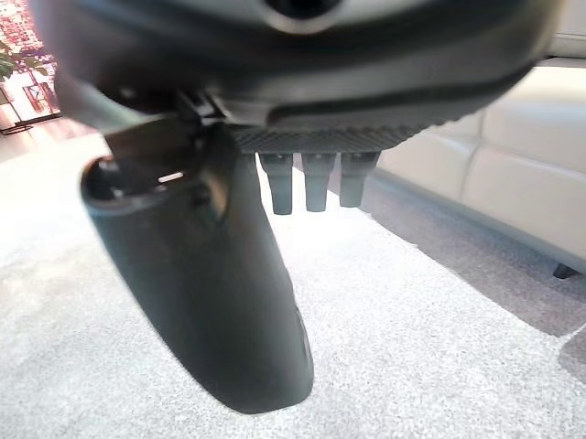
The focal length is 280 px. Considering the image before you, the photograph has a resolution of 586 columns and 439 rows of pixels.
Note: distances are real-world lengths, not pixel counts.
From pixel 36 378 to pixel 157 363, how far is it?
0.237 m

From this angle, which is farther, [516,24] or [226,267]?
[226,267]

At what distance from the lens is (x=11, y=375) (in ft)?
1.692

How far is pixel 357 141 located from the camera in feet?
0.230

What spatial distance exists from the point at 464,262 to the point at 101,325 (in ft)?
2.663

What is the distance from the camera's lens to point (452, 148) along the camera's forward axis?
0.595 metres

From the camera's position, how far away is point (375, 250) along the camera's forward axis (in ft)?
2.259

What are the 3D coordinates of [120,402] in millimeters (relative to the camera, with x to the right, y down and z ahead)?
(-287, 290, 454)

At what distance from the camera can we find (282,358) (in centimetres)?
7.9

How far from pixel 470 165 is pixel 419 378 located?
0.428m

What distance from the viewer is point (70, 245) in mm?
896

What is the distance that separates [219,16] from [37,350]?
30.93 inches

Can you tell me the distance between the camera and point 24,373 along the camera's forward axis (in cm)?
51.6

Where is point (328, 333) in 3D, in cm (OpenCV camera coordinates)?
(6.5, 19.5, 51.2)

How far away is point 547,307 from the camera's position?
1.588ft

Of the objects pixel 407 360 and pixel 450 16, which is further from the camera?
pixel 407 360

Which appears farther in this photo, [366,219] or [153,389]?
[366,219]

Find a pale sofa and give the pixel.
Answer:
(494, 137)
